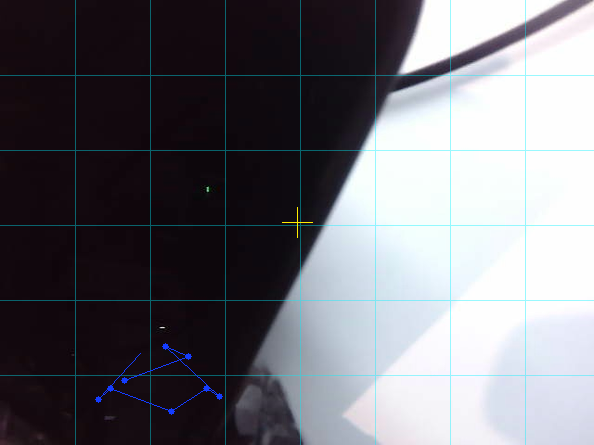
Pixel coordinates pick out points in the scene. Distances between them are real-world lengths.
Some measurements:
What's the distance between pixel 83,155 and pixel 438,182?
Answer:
roughly 97mm
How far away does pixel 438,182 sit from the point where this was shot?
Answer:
roughly 101mm
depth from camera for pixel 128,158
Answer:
roughly 116mm
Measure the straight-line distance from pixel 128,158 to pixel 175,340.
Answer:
roughly 51mm
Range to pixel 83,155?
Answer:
roughly 120mm
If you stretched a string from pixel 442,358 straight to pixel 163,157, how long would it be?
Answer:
roughly 86mm
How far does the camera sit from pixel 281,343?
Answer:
roughly 110mm
